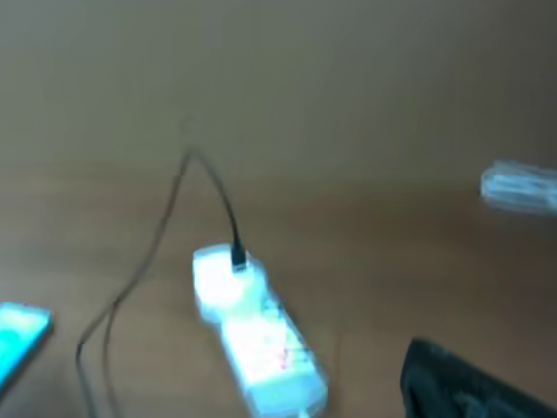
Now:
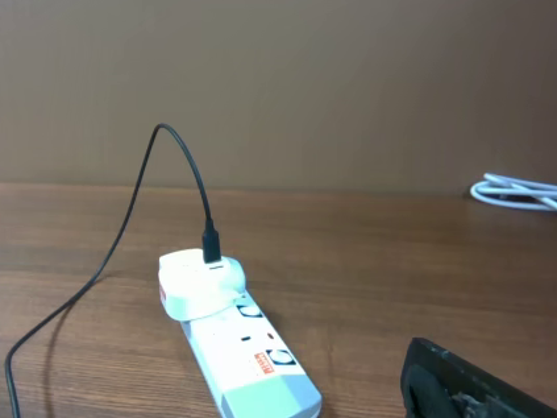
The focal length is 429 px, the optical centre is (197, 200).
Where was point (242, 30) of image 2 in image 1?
[265, 39]
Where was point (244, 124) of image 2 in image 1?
[266, 124]
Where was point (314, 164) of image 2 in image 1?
[331, 159]
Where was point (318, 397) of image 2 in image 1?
[324, 390]
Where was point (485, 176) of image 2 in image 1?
[494, 170]
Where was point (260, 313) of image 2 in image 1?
[279, 314]
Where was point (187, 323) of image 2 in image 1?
[219, 324]
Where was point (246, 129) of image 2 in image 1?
[268, 129]
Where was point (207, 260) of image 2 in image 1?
[235, 270]
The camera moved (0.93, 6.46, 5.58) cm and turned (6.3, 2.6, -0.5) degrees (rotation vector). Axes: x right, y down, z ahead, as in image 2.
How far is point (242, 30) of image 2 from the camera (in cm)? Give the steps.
In image 1: (265, 39)
Lens distortion: small
With the camera's turn undone = (265, 39) rotated by (-6.3, -2.6, 0.5) degrees = (244, 92)
Shift in y = 92 − 30 = 62 px
Pixels from centre = 92 − 200 = -108 px
Depth = (focal length × move down − pixels from centre × move ahead) ÷ shift = (429 × 6.46 − (-108) × 5.58) ÷ 62 = (2771.34 − (-602.64)) ÷ 62 = 3373.98 ÷ 62 = 54.4 cm
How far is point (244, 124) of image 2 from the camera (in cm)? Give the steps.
In image 1: (266, 124)
Lens distortion: small
With the camera's turn undone = (266, 124) rotated by (-6.3, -2.6, 0.5) degrees = (246, 173)
Shift in y = 173 − 124 = 49 px
Pixels from centre = 173 − 200 = -27 px
Depth = (focal length × move down − pixels from centre × move ahead) ÷ shift = (429 × 6.46 − (-27) × 5.58) ÷ 49 = (2771.34 − (-150.66)) ÷ 49 = 2922 ÷ 49 = 59.6 cm
